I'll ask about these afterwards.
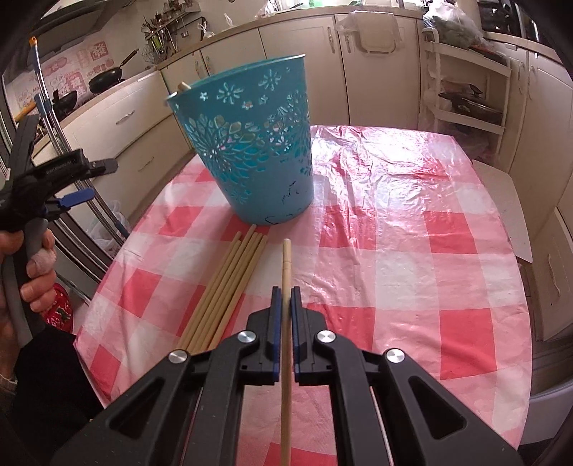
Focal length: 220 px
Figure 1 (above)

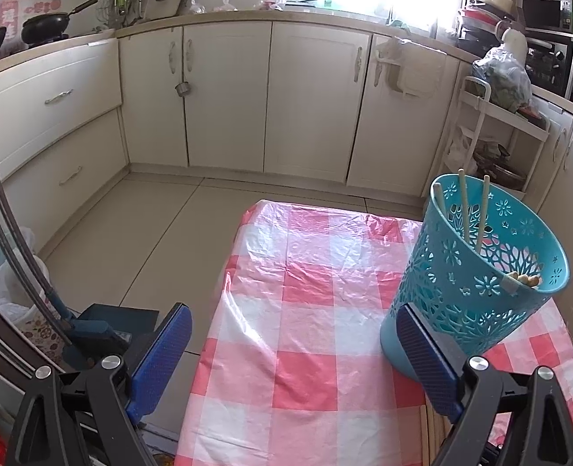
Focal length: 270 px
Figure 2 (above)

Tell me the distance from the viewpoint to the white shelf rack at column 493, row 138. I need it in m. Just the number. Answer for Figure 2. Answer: 0.863
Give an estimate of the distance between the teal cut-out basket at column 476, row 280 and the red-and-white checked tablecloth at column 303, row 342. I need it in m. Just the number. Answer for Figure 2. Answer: 0.165
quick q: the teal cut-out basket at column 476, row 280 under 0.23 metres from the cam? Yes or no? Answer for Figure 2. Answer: yes
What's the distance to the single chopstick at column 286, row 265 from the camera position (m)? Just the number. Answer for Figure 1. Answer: 0.128
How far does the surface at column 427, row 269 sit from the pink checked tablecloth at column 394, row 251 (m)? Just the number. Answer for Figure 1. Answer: 0.035
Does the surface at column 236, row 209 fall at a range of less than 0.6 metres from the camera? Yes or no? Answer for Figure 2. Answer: no
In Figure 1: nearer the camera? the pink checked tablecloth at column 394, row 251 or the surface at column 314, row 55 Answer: pink checked tablecloth at column 394, row 251
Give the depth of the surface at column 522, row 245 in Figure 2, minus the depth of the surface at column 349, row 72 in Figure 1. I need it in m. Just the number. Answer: -0.593
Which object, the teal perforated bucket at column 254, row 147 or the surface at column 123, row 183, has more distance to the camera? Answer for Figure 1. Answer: surface at column 123, row 183
